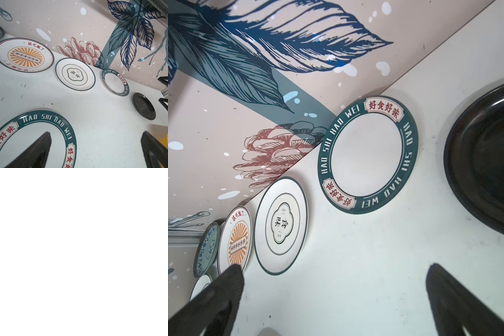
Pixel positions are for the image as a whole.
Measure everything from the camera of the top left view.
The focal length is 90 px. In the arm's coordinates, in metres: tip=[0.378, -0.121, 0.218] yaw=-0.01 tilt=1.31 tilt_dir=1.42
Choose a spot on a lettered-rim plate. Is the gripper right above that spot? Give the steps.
Lettered-rim plate: pixel (43, 117)
Spot straight below the gripper: (53, 166)
Offset right in the image ≈ -0.058 m
Offset up in the image ≈ 0.091 m
Image right, in the arm's axes = (cos(yaw), sin(yaw)) = (cos(-0.01), sin(-0.01)) = (1.000, -0.010)
Image up, in the arm's axes = (-sin(yaw), cos(yaw)) = (0.010, 1.000)
Move = offset right × image right + offset up × image up = -0.058 × (1.000, -0.010) + 0.091 × (0.010, 1.000) = (-0.057, 0.092) m
Goal = tip + move = (0.378, -0.121) + (-0.057, 0.092) = (0.321, -0.029) m
Distance to move = √((-0.057)² + 0.092²) = 0.108 m
Lined up (within 0.02 m)? 0.108 ≥ 0.02, so no
